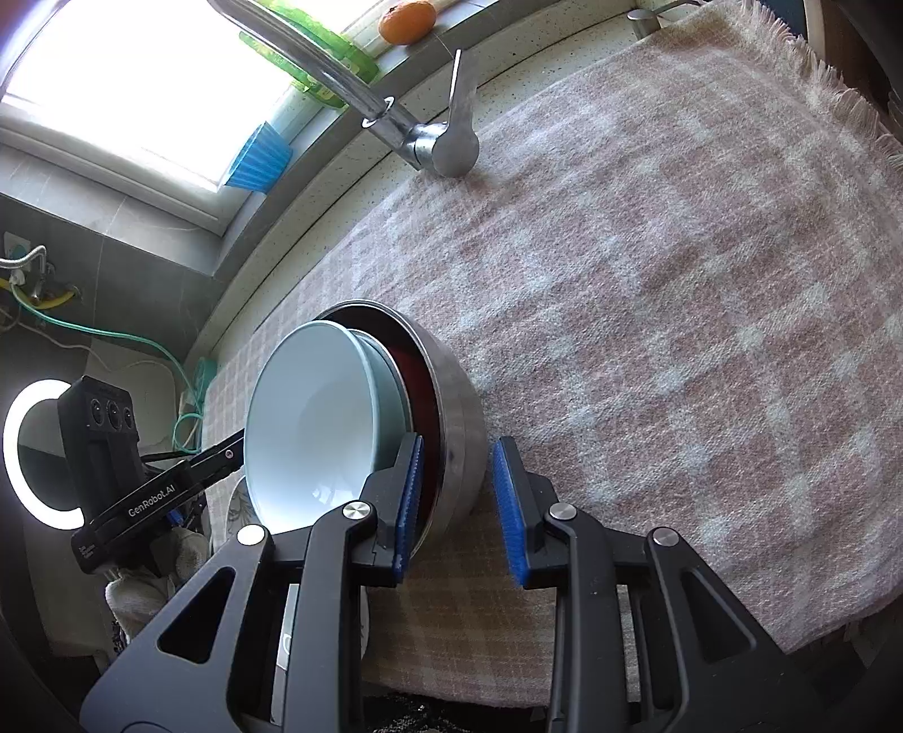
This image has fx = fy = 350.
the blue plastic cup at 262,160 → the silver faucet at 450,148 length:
13 in
